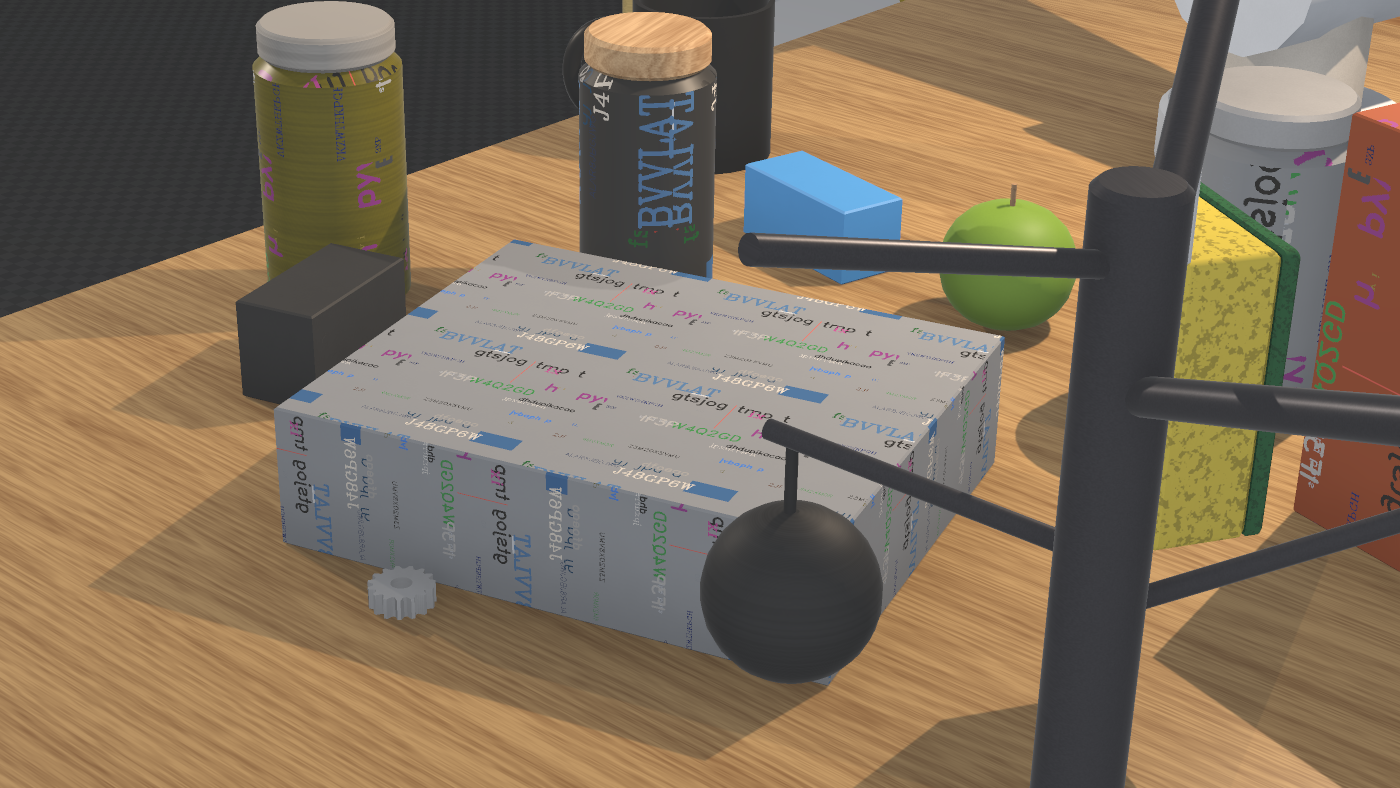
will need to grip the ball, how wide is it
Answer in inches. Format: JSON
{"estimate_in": 1.9}
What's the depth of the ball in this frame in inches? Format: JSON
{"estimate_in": 23.9}
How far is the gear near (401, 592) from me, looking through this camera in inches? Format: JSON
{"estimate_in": 32.0}
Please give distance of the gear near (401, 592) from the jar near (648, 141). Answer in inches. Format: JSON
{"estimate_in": 10.8}
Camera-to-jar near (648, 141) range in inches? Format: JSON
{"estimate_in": 39.5}
